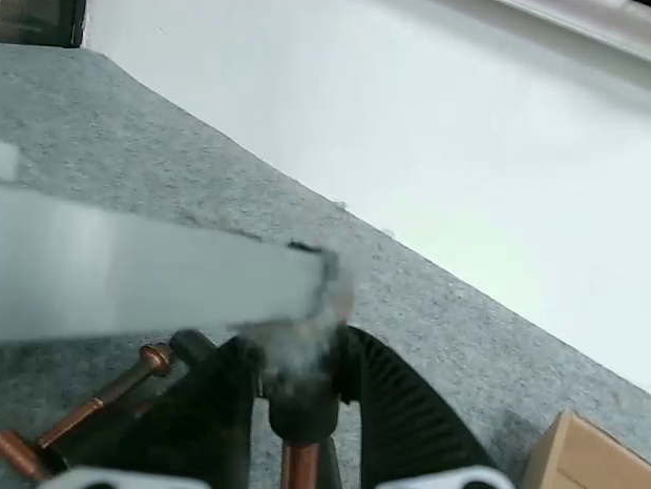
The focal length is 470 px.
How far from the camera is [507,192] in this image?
43.9 centimetres

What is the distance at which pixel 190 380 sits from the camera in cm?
9.8

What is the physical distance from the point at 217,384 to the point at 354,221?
16.61 inches

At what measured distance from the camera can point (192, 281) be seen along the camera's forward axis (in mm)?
78

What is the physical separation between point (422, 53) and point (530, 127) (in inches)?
4.79

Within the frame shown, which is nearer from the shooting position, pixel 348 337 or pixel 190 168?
pixel 348 337

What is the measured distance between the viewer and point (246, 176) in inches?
20.16

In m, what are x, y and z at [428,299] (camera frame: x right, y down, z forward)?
(0.094, 0.050, 0.429)

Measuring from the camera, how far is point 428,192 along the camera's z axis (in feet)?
1.57

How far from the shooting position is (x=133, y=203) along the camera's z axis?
397 mm

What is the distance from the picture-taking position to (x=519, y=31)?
1.308 feet

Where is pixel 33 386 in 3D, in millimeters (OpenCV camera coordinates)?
(-141, 69, 231)

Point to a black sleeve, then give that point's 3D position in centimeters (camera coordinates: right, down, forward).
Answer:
(301, 404), at (-0.6, 3.9, 11.4)

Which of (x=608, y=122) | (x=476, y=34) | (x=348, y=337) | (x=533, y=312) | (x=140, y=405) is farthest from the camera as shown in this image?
(x=533, y=312)

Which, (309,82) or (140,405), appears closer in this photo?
(140,405)

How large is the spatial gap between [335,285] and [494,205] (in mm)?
374

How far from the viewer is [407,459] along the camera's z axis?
0.265 ft

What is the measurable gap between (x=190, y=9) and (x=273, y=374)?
1.876 feet
